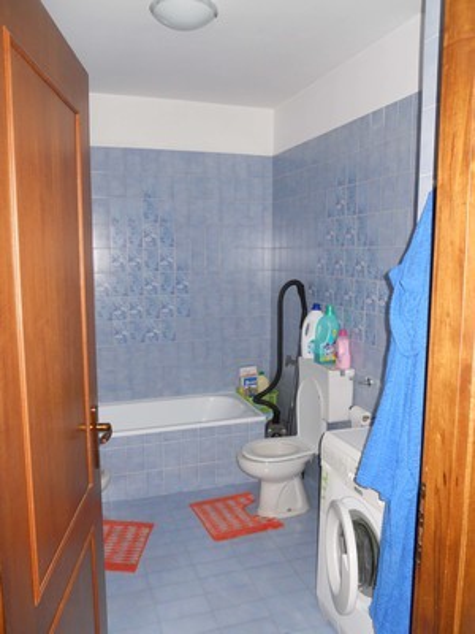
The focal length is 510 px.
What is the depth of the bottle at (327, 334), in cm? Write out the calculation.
Opposite edges: (330, 305), (322, 364)
Actual span ≈ 36.2 cm
Apparent span = sqrt((330 - 322)^2 + (364 - 305)^2) = 60 px
Depth = focal length * actual span / apparent span = 510 * 36.2 / 60 = 307.7 cm
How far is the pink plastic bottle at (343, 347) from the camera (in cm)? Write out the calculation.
Opposite edges: (343, 328), (343, 371)
Actual span ≈ 24.9 cm
Apparent span = 371 - 328 = 43 px
Depth = focal length * actual span / apparent span = 510 * 24.9 / 43 = 295.3 cm
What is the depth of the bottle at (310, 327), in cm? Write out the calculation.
Opposite edges: (317, 303), (304, 358)
Actual span ≈ 36.0 cm
Apparent span = sqrt((317 - 304)^2 + (358 - 303)^2) = 57 px
Depth = focal length * actual span / apparent span = 510 * 36.0 / 57 = 322.1 cm
